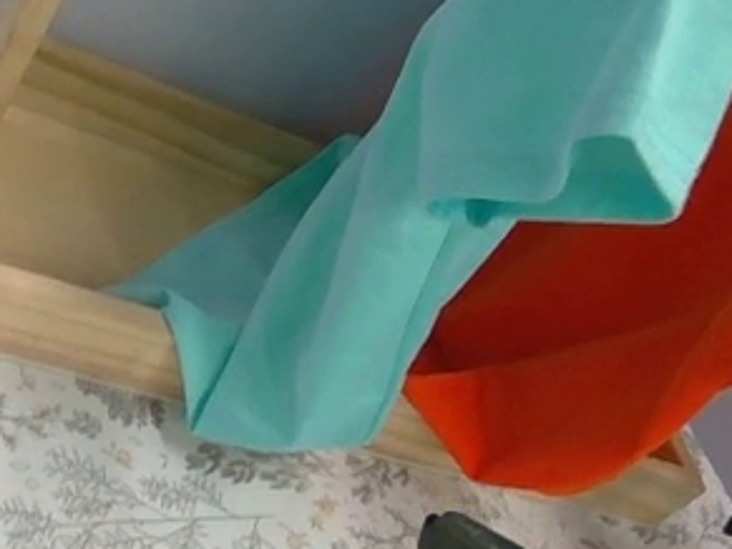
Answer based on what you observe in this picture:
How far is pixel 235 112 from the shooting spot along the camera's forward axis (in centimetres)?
76.6

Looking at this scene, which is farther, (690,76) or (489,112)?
(489,112)

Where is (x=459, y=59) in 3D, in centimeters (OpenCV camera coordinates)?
(3.0, -7.6, 41.5)

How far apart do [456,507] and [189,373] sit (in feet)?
0.739

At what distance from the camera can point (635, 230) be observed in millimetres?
663

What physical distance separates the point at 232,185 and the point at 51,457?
307 mm

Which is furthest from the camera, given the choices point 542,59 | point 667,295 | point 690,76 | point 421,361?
point 421,361

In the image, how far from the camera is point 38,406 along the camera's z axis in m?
0.543

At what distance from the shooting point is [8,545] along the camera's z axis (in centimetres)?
47.3

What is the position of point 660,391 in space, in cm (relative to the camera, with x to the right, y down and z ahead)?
(14.6, 6.2, 59.6)

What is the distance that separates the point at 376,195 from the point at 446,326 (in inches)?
9.45

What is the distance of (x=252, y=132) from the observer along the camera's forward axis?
772 millimetres

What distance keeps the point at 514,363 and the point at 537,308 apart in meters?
0.036

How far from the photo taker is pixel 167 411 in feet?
1.963

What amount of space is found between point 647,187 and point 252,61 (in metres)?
0.431

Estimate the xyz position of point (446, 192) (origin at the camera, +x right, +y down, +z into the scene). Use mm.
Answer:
(26, -28, 404)

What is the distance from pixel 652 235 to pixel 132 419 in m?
0.308

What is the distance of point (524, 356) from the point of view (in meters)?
0.686

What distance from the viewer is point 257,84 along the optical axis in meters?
0.759

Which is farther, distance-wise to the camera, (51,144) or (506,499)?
(506,499)

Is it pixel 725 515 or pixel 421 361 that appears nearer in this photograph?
pixel 421 361

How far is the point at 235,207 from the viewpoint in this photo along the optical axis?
2.531ft

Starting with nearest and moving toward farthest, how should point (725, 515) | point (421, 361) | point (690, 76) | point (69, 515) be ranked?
point (690, 76), point (69, 515), point (421, 361), point (725, 515)
